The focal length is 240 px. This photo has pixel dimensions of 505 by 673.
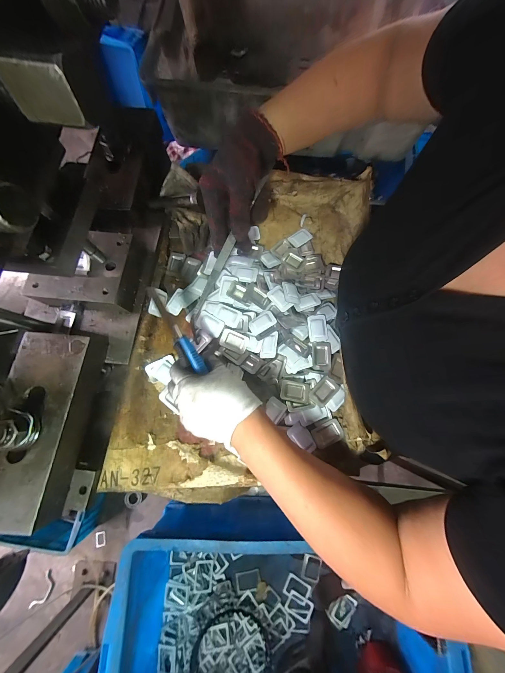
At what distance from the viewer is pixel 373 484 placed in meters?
0.554

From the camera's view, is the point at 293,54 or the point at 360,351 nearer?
the point at 360,351

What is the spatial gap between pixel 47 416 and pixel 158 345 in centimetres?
14.2

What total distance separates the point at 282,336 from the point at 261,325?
0.036 metres

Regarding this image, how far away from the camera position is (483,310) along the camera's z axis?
0.162 metres

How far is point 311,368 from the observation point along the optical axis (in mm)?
338

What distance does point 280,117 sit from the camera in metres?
0.286

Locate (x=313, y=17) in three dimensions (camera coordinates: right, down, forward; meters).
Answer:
(0.150, -0.787, 0.535)

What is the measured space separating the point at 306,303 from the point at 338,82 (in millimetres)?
276

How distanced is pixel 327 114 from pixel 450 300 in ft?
0.961

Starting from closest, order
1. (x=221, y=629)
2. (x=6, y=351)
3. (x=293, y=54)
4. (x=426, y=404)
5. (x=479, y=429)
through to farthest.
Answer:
(x=479, y=429) → (x=426, y=404) → (x=6, y=351) → (x=221, y=629) → (x=293, y=54)

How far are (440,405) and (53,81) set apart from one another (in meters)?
0.304

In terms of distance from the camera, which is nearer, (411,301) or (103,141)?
(411,301)

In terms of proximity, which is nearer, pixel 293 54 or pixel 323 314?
pixel 323 314

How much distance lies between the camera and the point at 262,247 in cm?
38.7

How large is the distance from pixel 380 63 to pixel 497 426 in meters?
0.391

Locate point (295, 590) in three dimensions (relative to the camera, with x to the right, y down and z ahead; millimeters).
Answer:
(86, 498, 501)

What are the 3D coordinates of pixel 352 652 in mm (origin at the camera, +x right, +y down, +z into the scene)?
(186, 583, 473)

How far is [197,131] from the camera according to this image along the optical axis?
20.10 inches

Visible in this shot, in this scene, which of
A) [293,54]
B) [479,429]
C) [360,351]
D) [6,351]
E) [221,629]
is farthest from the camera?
[293,54]

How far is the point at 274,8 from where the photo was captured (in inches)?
20.27

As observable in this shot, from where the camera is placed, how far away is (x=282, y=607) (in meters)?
0.495

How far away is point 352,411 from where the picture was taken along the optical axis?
0.975 feet
